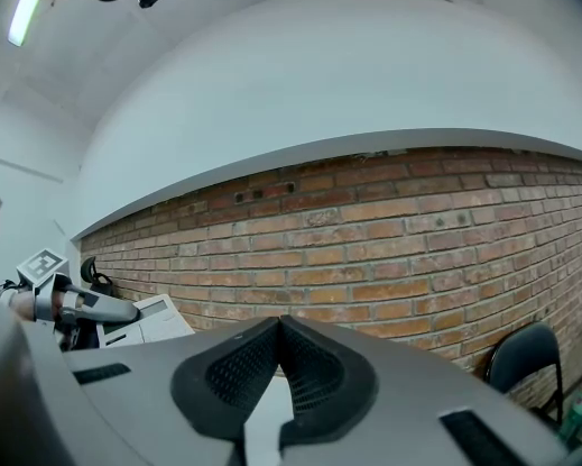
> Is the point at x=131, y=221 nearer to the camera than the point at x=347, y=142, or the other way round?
The point at x=347, y=142.
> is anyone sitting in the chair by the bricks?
no, it's empty
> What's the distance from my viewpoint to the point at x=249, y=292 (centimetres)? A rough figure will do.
54 cm.
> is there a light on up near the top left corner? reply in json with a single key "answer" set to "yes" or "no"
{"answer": "yes"}
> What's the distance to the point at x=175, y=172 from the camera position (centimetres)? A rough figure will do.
53 cm.
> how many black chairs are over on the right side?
there's one black chair on the right.
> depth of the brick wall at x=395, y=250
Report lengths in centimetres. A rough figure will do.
45 cm.
